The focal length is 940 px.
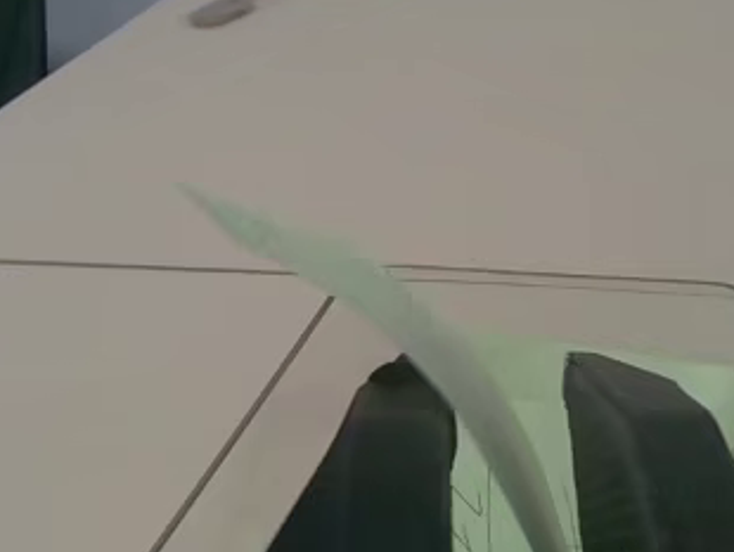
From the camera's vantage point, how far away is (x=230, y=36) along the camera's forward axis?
2.040ft

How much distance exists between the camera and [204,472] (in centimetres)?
25.5

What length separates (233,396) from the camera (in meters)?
0.279

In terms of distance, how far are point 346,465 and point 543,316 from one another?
0.737 ft

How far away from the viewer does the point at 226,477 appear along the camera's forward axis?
25.1 cm

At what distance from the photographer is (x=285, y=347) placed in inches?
11.64

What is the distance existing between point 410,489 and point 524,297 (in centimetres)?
23.8

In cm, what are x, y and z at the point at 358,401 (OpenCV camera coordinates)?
(-0.1, 1.1, 8.3)

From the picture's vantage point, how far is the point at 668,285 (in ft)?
0.968

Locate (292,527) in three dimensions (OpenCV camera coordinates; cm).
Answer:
(-0.5, 1.9, 6.9)

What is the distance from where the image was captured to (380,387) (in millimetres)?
85

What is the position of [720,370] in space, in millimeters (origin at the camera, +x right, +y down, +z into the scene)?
(95, 26, 244)

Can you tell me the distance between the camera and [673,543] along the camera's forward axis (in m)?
0.062

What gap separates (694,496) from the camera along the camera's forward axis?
0.067 meters
